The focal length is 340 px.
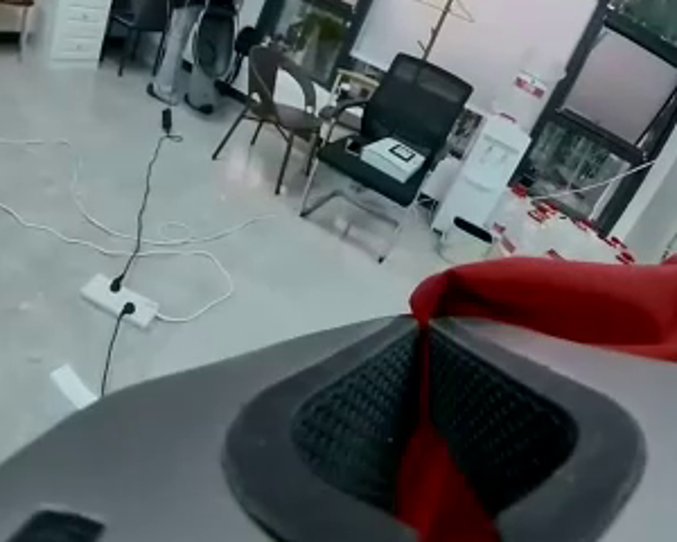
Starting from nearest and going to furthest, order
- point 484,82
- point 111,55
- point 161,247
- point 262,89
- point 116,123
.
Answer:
point 161,247 → point 262,89 → point 116,123 → point 484,82 → point 111,55

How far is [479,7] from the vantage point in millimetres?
1770

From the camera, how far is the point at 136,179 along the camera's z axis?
4.884ft

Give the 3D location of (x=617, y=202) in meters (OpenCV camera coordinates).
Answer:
(2.113, -0.390, 2.034)

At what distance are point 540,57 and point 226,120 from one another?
7.092 feet

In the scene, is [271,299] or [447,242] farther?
[447,242]

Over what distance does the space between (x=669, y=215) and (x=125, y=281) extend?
8.756 feet

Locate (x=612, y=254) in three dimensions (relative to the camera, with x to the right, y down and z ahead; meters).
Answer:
(1.621, 0.008, 1.670)

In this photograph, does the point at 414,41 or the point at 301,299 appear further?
the point at 414,41

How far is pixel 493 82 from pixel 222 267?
6.995 ft

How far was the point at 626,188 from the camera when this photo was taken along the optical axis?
194.6 centimetres

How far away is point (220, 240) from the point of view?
144.2 centimetres

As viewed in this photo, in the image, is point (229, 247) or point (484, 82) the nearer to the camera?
point (229, 247)

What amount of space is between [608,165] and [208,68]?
3.071m

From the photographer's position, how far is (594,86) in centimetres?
172.8

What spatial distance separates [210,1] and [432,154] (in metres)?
1.871

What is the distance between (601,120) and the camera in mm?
1832

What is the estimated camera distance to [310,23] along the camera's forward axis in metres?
2.383

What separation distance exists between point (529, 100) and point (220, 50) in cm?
214.7

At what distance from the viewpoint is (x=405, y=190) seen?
1440 mm

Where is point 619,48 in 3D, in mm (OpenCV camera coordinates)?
(1965, -1451, 1493)

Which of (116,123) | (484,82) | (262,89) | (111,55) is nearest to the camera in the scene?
(262,89)

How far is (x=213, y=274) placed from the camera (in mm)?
1305
